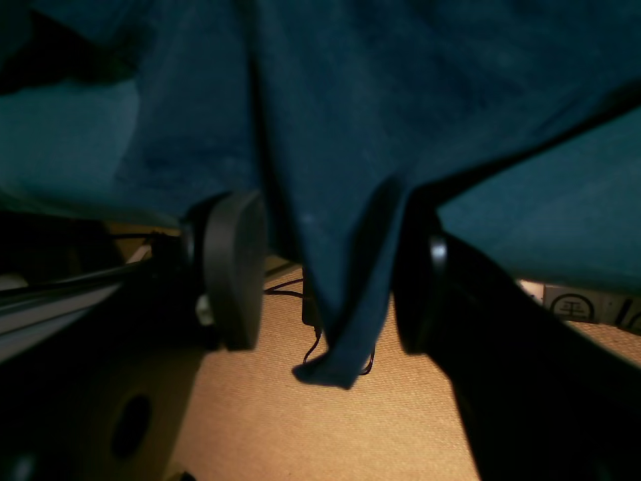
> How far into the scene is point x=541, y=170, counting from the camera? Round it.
About 0.10 metres.
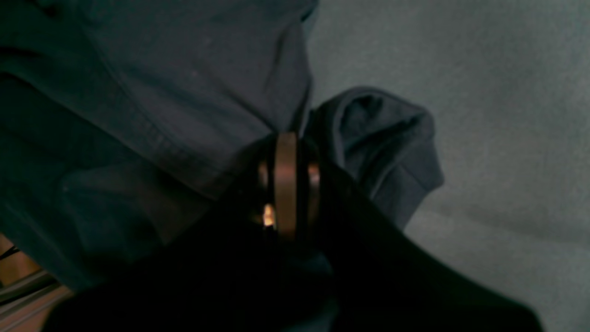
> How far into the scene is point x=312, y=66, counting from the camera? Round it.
About 0.12 metres.
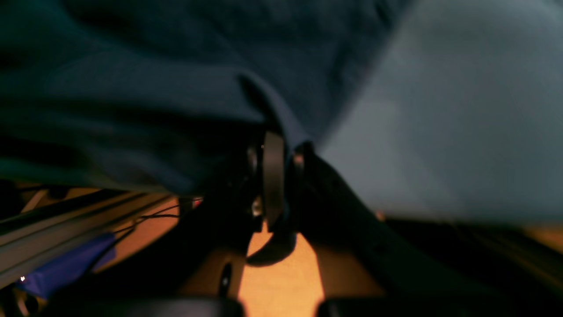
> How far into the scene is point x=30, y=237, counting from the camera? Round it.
About 0.29 metres.
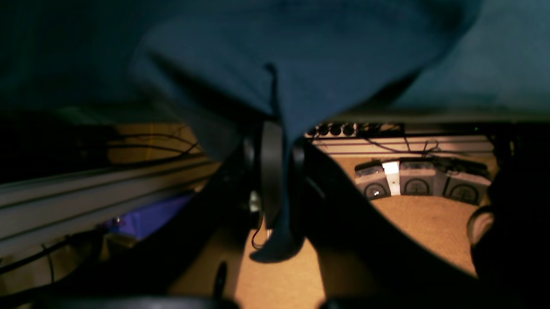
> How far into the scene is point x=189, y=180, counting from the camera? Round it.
About 0.47 metres.
